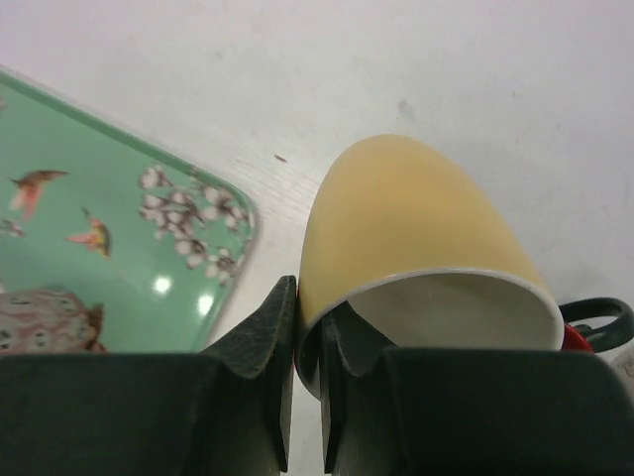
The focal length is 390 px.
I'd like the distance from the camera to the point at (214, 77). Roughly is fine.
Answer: 15 inches.
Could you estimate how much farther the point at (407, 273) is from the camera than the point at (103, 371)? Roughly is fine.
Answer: 3 inches.
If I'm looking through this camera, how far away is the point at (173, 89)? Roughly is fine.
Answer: 15 inches.
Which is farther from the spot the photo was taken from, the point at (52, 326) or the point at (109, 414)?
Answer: The point at (52, 326).
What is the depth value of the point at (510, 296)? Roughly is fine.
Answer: 5 inches.
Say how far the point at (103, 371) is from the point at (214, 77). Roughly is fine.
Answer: 16 inches.
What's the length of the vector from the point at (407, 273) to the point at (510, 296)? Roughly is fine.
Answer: 2 inches.
